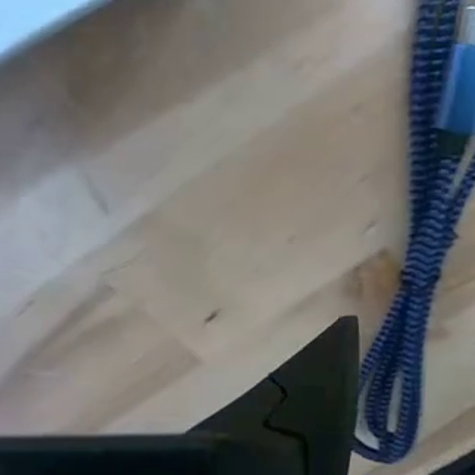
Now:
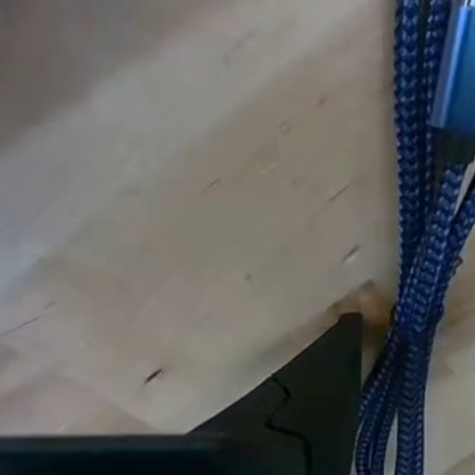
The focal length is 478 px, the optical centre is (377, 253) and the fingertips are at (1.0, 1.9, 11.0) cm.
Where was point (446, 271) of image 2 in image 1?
[442, 247]
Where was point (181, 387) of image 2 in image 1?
[231, 329]
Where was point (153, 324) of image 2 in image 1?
[216, 273]
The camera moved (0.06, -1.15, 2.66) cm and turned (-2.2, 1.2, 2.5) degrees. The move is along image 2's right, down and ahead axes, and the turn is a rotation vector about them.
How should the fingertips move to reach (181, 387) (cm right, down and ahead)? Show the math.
Match in image 1: (231, 329)
Lens distortion: small
Corrected for the turn = (231, 329) rotated by (2.2, -1.2, -2.5) degrees = (224, 317)
Parallax in y = 317 - 387 = -70 px
Pixels from centre = 317 - 253 = 64 px
Depth = (focal length · move down - pixels from centre · move ahead) / parallax = (478 · (-1.15) - 64 · 2.66) / (-70) = (-549.7 - 170.24) / (-70) = -719.94 / (-70) = 10.3 cm
Right of the camera = (x - centre x) · depth / focal length = (181 - 377) · 10.3 / 478 = -4.2 cm
Down from the camera = (y - centre y) · depth / focal length = (387 - 253) · 10.3 / 478 = 2.9 cm
Offset = (right, down, depth) - fingertips = (-4.2, 2.9, 10.3) - (1.0, 1.9, 11.0) = (-5.2, 1.0, -0.7) cm
If I closed now, would that point be between the fingertips? no
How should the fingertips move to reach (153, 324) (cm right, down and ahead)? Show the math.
Match in image 1: (216, 273)
Lens distortion: small
Corrected for the turn = (216, 273) rotated by (2.2, -1.2, -2.5) degrees = (206, 262)
Parallax in y = 262 - 324 = -62 px
Pixels from centre = 262 - 253 = 9 px
Depth = (focal length · move down - pixels from centre · move ahead) / parallax = (478 · (-1.15) - 9 · 2.66) / (-62) = (-549.7 - 23.94) / (-62) = -573.64 / (-62) = 9.3 cm
Right of the camera = (x - centre x) · depth / focal length = (153 - 377) · 9.3 / 478 = -4.4 cm
Down from the camera = (y - centre y) · depth / focal length = (324 - 253) · 9.3 / 478 = 1.4 cm
Offset = (right, down, depth) - fingertips = (-4.4, 1.4, 9.3) - (1.0, 1.9, 11.0) = (-5.4, -0.5, -1.7) cm
If I closed now, would that point be between the fingertips? no
